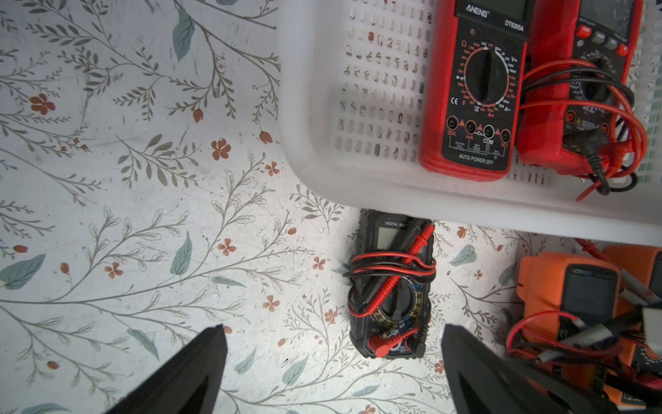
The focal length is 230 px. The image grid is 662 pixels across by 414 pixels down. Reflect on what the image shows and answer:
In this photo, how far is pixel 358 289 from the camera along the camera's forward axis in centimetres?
20.5

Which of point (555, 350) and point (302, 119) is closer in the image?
point (302, 119)

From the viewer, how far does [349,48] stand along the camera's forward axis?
215mm

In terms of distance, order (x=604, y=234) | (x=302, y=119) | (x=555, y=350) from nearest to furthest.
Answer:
(x=302, y=119) < (x=604, y=234) < (x=555, y=350)

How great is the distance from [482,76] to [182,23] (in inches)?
10.21

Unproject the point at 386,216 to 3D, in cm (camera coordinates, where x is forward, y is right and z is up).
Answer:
(20.3, 4.9, -0.8)

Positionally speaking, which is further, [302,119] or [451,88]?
[451,88]

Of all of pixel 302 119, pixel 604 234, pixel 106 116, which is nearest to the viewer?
pixel 302 119

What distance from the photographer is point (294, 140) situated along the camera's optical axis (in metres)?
0.111

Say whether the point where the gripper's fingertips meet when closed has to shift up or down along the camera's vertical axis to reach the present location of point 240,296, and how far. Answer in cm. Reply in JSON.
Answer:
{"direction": "down", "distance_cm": 2.4}

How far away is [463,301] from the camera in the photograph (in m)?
0.253

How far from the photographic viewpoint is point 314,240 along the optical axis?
0.219 meters

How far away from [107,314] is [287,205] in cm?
16.7

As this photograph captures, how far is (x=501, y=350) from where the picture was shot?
265 millimetres

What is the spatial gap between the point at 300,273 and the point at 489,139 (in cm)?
20.6

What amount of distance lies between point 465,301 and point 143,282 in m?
0.311

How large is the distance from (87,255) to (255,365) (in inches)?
6.38

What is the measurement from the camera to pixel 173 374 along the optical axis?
0.230 feet

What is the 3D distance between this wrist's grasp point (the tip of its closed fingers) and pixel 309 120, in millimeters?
92

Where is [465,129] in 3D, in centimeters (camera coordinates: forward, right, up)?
(20.4, 11.9, 6.4)

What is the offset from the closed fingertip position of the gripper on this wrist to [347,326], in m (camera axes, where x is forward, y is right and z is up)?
(0.133, 0.017, -0.059)

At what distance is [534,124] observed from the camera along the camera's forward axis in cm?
21.1

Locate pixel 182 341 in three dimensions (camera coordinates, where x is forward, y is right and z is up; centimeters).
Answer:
(20.0, -12.8, -10.8)

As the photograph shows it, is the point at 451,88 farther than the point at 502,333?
No

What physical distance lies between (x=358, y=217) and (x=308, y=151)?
4.95 inches

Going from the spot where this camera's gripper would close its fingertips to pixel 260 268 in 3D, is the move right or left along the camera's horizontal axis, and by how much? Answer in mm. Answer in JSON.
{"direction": "left", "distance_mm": 63}

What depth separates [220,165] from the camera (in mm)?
201
